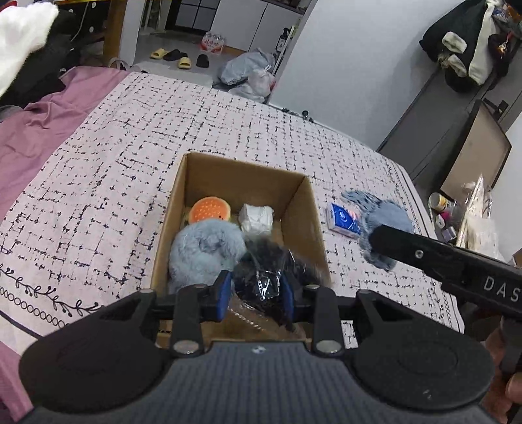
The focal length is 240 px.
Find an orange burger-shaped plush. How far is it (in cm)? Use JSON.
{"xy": [212, 206], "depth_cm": 29.7}
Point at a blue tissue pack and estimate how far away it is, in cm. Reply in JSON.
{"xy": [341, 221], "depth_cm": 40.8}
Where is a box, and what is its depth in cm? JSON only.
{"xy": [240, 183], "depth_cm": 30.1}
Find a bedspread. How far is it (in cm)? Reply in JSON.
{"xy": [80, 233], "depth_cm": 23.9}
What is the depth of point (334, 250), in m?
0.386
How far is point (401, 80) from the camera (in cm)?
122.0
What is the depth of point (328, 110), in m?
1.501
